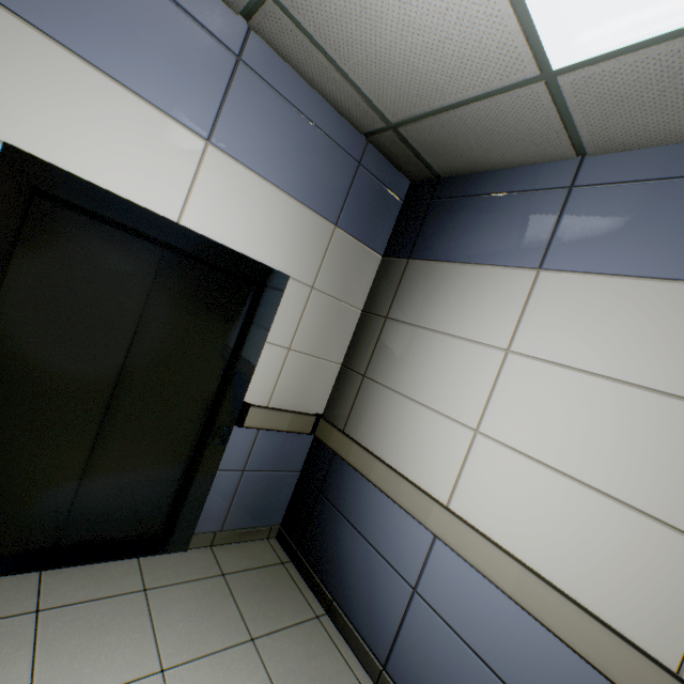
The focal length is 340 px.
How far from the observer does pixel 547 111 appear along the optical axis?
5.73ft

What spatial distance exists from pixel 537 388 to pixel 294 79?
2.34 m

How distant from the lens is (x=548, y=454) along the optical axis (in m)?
1.70

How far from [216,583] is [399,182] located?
3289 mm

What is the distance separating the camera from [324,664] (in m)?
2.02

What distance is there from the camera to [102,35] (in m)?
1.58

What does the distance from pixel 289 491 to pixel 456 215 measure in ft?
8.57

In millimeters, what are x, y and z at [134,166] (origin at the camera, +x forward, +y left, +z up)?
(1770, 1076, 910)

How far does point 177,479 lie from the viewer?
245 centimetres

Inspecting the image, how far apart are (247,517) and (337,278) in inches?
81.1

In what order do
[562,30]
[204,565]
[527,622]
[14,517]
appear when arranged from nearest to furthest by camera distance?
[562,30] → [527,622] → [14,517] → [204,565]

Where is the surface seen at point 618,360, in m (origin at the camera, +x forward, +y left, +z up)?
(1.60, -1.29, -0.09)

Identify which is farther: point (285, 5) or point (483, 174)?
point (483, 174)

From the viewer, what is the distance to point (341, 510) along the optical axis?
2551 millimetres

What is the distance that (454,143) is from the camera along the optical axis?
88.4 inches

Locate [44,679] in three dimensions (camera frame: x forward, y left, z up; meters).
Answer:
(1.48, 1.29, -1.46)

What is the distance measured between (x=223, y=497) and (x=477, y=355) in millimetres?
2098

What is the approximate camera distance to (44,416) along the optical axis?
1885mm

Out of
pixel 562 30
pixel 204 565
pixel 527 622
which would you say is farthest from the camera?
pixel 204 565

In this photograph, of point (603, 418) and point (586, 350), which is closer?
point (603, 418)

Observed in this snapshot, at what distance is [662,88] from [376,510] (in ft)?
8.62

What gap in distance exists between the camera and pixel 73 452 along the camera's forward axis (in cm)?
201

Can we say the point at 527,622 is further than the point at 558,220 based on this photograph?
No
